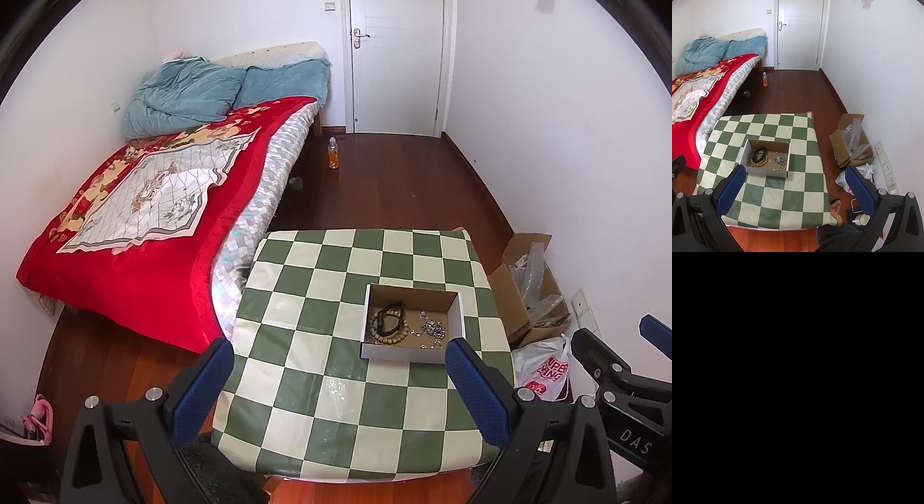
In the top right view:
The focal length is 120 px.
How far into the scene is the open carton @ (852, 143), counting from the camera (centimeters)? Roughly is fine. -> 96 centimeters.
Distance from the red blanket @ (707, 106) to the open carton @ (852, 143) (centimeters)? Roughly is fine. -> 118 centimeters.
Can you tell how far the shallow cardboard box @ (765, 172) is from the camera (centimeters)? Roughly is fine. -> 40 centimeters.
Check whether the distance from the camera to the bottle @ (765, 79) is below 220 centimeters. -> Yep.
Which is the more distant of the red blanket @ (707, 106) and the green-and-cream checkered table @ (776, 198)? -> The red blanket.
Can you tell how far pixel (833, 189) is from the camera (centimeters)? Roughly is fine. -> 80 centimeters.
